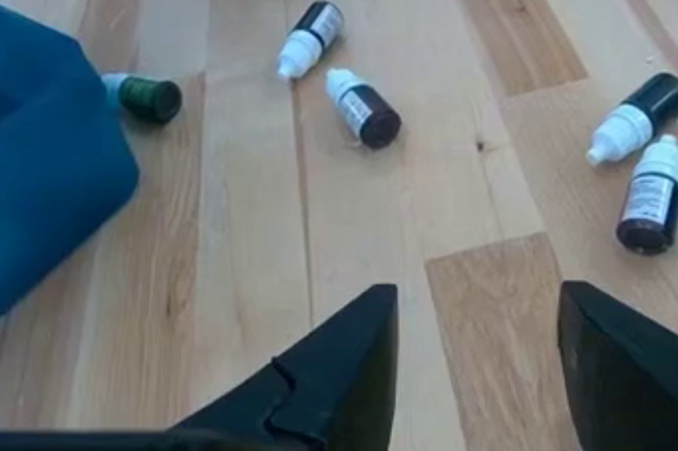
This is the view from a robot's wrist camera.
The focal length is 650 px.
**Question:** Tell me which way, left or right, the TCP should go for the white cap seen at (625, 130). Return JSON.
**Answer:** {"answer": "right"}

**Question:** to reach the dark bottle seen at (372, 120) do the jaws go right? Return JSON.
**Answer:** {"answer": false}

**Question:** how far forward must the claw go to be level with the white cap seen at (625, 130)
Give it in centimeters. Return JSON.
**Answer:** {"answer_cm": 13.9}

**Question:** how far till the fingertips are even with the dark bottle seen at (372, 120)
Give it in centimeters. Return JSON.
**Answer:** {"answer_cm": 16.2}

